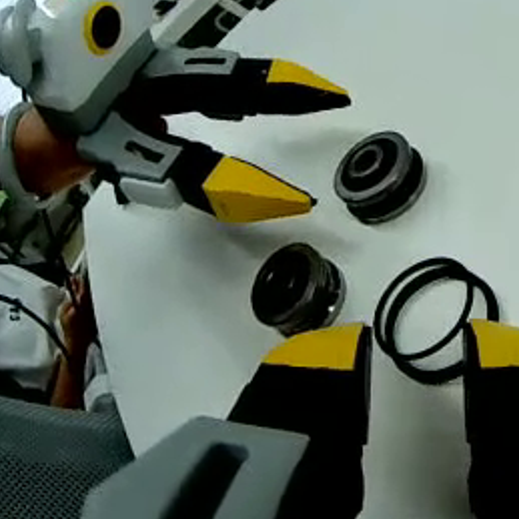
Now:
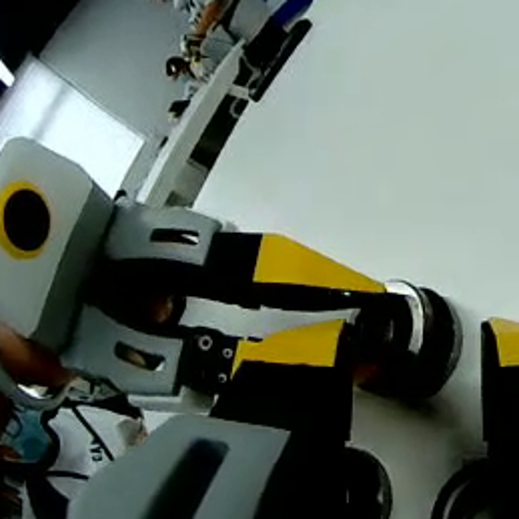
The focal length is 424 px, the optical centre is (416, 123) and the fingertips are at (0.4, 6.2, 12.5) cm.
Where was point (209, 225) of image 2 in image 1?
[233, 55]
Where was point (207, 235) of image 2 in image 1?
[232, 59]
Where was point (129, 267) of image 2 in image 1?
[160, 83]
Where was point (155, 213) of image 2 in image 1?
[186, 51]
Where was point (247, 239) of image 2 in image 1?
[260, 63]
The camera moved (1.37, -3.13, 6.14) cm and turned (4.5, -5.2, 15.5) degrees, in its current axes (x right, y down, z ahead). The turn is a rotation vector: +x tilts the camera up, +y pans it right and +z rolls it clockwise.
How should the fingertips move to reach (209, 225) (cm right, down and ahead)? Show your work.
Match in image 1: (233, 55)
Lens distortion: too large to triangulate
Estimated depth ≈ 14.8 cm
Right of the camera ≈ -8.1 cm
Down from the camera ≈ 4.0 cm
Offset = (right, down, depth) - fingertips = (-8.1, 4.0, 14.8) - (0.4, 6.2, 12.5) = (-8.5, -2.2, 2.3) cm
If I closed now, would that point be between the fingertips? no
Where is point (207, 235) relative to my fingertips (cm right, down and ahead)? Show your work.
Match in image 1: (232, 59)
Lens distortion: too large to triangulate
Estimated depth ≈ 14.5 cm
Right of the camera ≈ -8.1 cm
Down from the camera ≈ 4.3 cm
Offset = (right, down, depth) - fingertips = (-8.1, 4.3, 14.5) - (0.4, 6.2, 12.5) = (-8.5, -1.9, 2.0) cm
If I closed now, would that point be between the fingertips? no
